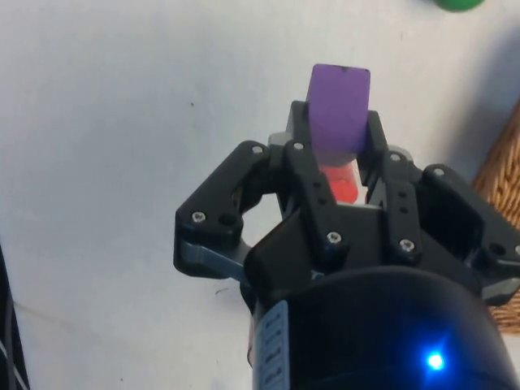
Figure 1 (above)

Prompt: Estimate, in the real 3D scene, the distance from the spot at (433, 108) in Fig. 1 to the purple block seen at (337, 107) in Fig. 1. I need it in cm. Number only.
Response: 22

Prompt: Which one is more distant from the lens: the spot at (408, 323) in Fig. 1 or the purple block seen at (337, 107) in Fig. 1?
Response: purple block seen at (337, 107) in Fig. 1

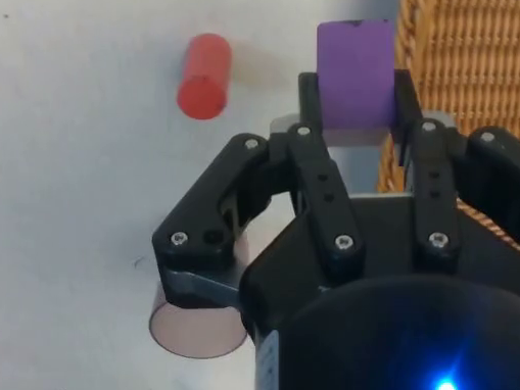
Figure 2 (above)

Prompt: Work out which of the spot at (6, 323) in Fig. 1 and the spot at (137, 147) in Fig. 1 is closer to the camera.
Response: spot at (137, 147) in Fig. 1

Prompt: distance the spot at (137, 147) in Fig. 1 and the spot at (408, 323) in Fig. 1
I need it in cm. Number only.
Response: 36

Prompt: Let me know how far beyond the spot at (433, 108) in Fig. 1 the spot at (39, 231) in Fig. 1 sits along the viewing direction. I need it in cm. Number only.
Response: 9

